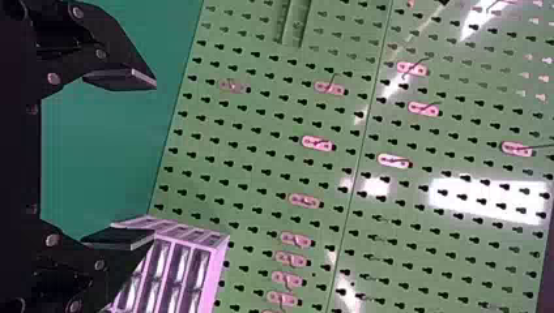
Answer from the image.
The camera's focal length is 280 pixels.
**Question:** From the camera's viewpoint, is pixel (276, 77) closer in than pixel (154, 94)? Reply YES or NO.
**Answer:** NO

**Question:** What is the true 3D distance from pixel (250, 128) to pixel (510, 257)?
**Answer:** 72.5 cm

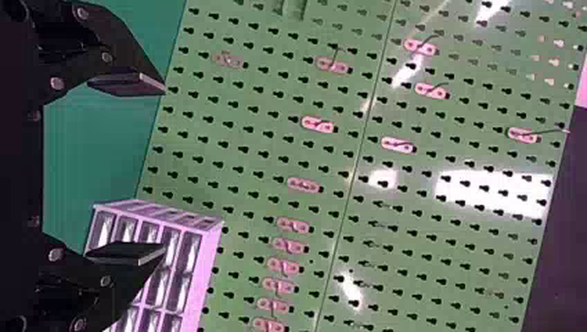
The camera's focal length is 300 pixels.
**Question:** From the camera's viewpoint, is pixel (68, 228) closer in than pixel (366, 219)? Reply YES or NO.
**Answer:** YES

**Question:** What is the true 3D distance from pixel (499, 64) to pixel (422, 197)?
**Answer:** 38.1 cm

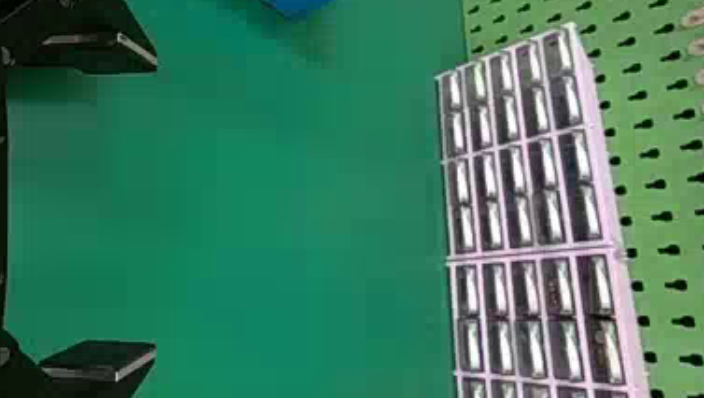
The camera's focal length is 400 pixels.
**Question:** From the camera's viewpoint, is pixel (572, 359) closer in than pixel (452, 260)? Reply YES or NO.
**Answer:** YES

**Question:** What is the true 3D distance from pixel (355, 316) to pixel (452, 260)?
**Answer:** 23.8 cm

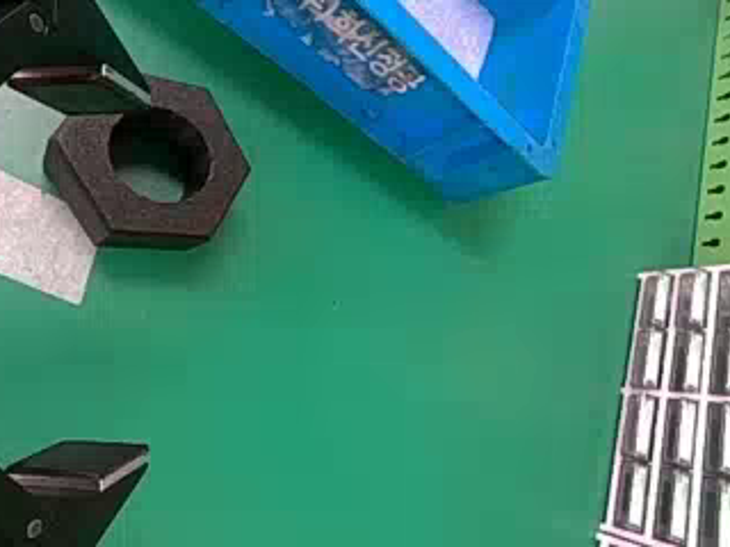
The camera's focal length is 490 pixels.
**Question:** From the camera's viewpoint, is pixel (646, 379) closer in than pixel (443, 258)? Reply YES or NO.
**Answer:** NO

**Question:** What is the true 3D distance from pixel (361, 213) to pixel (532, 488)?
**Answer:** 32.9 cm

